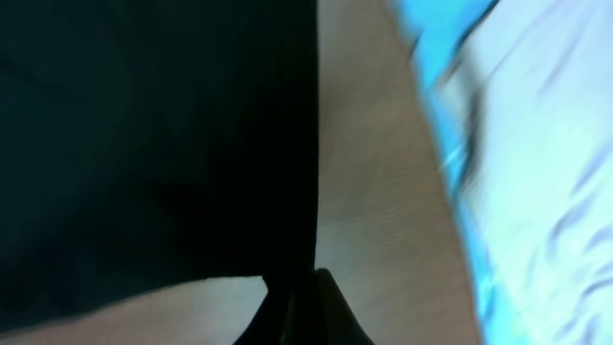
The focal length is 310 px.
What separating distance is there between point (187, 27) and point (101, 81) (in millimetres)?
66

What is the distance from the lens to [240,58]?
0.654 ft

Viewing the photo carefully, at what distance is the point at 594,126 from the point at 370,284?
8.08 inches

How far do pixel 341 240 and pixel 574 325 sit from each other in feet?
0.773

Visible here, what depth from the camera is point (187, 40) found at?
193mm

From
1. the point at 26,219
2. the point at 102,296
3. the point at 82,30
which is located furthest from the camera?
the point at 102,296

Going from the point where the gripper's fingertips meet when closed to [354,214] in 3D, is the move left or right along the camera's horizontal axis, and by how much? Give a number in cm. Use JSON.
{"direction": "right", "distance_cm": 4.1}

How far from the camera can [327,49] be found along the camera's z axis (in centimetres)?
21.1

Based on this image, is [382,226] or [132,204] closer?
[132,204]

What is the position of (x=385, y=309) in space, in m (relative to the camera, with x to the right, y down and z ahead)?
(0.074, 0.125, 0.280)

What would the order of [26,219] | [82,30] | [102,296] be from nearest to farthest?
1. [82,30]
2. [26,219]
3. [102,296]

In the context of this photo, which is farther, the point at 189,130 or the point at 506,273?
the point at 506,273

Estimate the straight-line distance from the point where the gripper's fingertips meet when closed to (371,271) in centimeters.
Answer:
18.9

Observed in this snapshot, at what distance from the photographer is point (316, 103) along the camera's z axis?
0.218 metres

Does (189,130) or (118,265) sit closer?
(189,130)

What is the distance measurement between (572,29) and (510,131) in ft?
0.237

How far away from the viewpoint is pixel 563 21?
19.8cm

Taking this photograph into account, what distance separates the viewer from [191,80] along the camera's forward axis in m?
0.200

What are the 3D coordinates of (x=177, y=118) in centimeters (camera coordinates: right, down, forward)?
(-8.4, -3.5, 20.7)

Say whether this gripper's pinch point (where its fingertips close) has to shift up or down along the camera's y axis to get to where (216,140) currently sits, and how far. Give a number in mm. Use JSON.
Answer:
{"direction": "up", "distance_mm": 56}

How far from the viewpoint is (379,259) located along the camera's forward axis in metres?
0.264

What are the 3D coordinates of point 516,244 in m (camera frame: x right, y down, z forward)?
(0.176, 0.061, 0.254)

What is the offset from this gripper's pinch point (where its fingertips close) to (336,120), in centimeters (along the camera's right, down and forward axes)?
(2.4, -7.2, 13.1)

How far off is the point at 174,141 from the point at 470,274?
10.60 inches

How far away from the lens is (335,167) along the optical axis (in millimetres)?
236

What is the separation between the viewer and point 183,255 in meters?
0.240

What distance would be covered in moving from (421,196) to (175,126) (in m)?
0.193
